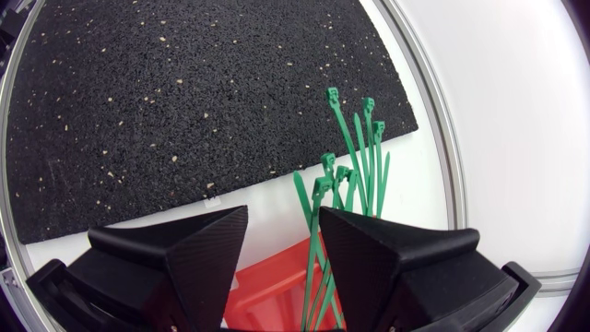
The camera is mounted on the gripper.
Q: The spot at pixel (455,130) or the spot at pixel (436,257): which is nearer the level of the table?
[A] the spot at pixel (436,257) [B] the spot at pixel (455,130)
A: [B] the spot at pixel (455,130)
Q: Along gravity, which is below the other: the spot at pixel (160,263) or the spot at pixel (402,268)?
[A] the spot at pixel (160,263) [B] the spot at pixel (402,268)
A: [A] the spot at pixel (160,263)
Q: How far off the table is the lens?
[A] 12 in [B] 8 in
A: [B] 8 in
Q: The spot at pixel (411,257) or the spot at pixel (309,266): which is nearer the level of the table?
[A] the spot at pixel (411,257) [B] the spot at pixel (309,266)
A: [B] the spot at pixel (309,266)
